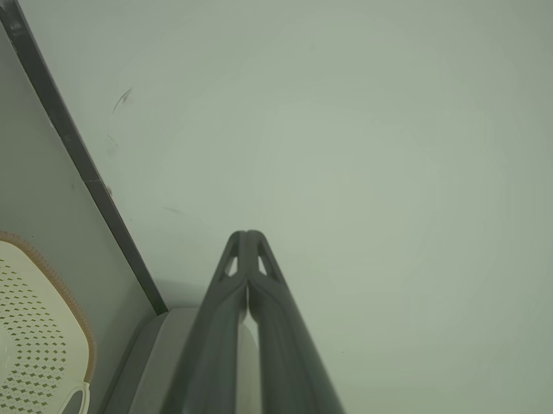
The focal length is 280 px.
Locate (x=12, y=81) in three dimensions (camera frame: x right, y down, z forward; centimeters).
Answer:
(-47.2, -22.5, 44.2)

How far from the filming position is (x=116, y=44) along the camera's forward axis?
443 millimetres

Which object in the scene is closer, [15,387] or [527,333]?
[15,387]

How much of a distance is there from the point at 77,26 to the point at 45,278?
1.348 feet

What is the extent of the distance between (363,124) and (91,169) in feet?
1.903

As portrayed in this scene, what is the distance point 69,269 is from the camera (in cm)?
55.8

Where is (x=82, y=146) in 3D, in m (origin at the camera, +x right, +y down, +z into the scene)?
(-0.420, -0.132, 0.568)

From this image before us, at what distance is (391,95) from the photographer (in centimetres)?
44.0

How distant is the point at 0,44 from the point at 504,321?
3.782 feet

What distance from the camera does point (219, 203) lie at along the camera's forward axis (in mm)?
598

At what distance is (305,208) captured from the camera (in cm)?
56.6

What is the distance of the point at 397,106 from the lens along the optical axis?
0.448 meters

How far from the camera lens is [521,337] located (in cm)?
67.7

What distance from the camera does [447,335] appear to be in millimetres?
704

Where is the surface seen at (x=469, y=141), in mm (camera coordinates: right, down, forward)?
(307, -105, 462)

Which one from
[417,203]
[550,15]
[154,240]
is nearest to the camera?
[550,15]

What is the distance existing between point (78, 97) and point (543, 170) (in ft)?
2.732

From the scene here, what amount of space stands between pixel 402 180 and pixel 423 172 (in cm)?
3.6

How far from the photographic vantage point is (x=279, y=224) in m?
0.595

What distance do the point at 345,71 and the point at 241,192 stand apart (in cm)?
28.8

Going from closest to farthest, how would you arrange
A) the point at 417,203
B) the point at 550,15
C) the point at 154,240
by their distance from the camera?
the point at 550,15, the point at 417,203, the point at 154,240

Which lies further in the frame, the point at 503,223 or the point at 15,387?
the point at 503,223

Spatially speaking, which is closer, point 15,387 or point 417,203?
point 15,387
